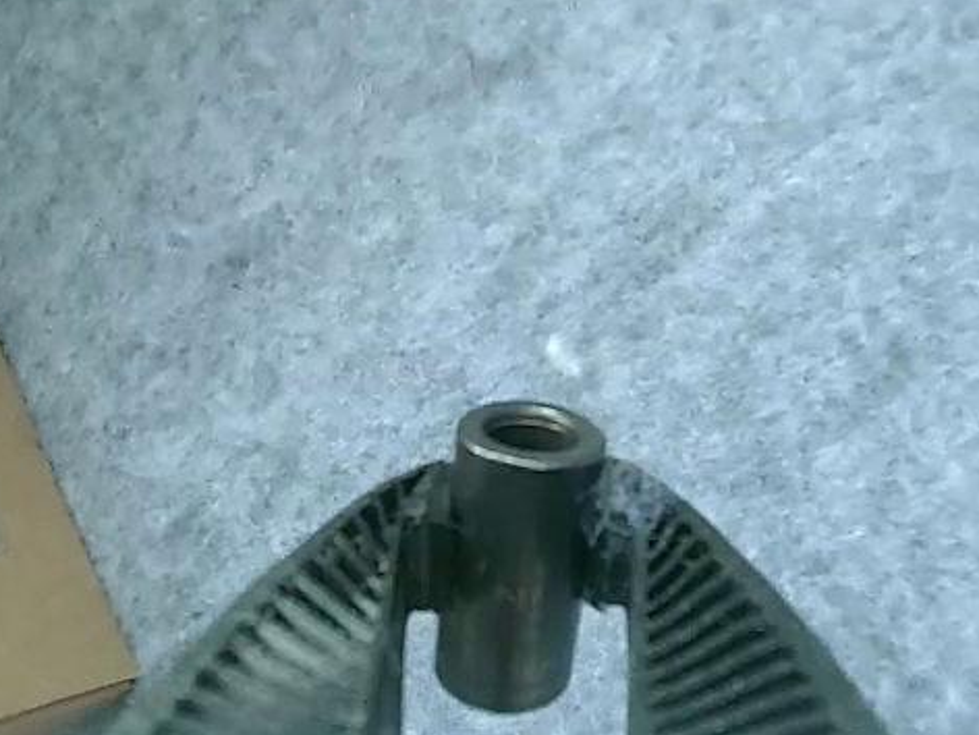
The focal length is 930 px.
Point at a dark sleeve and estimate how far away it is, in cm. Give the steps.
Location: (515, 549)
Edges: (484, 710), (537, 403)
Size in the image = √((537 - 484)² + (710 - 403)²) = 312 px
Real size ≈ 4.0 cm
Depth = focal length · real size / size in the image = 930 · 4.0 / 312 = 11.9 cm
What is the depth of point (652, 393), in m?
0.17
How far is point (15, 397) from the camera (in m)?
0.22
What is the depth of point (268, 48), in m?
0.21
